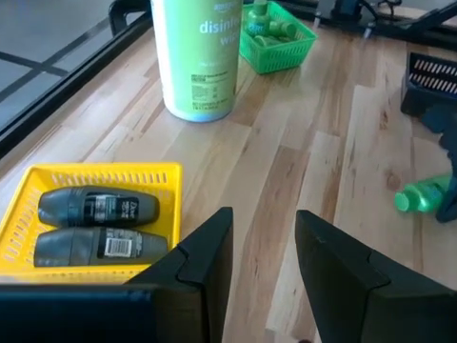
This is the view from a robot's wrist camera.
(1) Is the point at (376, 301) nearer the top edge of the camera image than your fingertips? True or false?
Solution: False.
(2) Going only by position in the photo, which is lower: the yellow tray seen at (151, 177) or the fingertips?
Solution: In the photo, the fingertips appear lower than the yellow tray seen at (151, 177).
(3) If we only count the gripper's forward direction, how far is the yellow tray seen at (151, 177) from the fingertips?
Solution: Estimated 21 cm.
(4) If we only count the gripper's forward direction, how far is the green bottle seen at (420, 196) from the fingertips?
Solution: Estimated 22 cm.
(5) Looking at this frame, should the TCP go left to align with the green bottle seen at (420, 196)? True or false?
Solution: false
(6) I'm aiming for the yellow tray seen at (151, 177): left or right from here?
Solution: For the yellow tray seen at (151, 177), it's left.
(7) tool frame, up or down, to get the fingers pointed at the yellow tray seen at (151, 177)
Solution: For pointing at the yellow tray seen at (151, 177), the required vertical shift in the gripper's own frame is down.
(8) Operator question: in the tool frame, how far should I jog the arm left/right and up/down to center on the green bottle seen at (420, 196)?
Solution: The gripper should go 20 cm to the right and 9 cm down.
